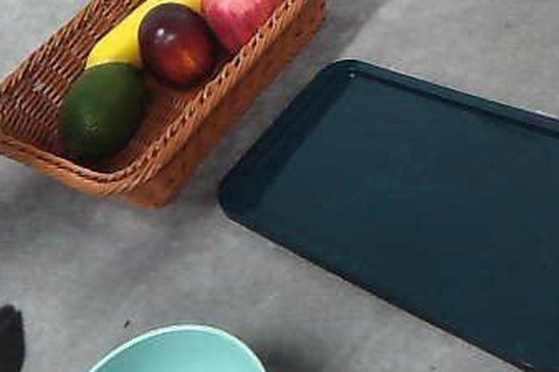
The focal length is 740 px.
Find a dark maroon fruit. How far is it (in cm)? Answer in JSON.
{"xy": [177, 43], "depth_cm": 56.5}
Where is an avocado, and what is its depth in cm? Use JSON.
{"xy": [105, 113], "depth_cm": 54.1}
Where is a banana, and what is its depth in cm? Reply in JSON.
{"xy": [119, 43], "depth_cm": 60.1}
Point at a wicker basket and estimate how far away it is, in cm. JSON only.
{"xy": [250, 93], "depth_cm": 57.0}
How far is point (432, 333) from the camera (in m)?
0.414
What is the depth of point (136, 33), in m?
0.602
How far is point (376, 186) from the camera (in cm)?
49.1
